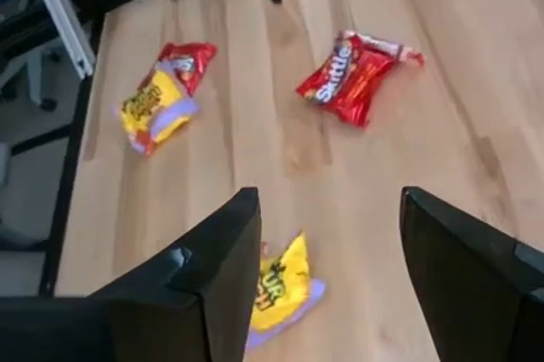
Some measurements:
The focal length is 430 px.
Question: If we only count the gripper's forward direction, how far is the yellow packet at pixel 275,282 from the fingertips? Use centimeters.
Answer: 13 centimeters from the fingertips.

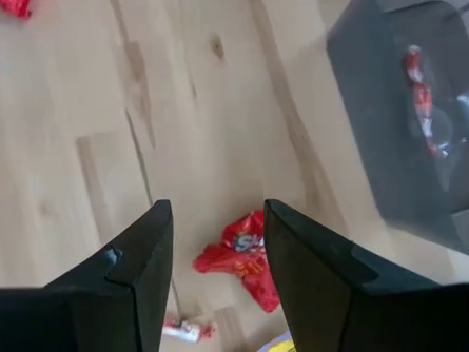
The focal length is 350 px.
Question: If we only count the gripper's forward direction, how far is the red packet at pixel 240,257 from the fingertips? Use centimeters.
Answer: 11 centimeters from the fingertips.

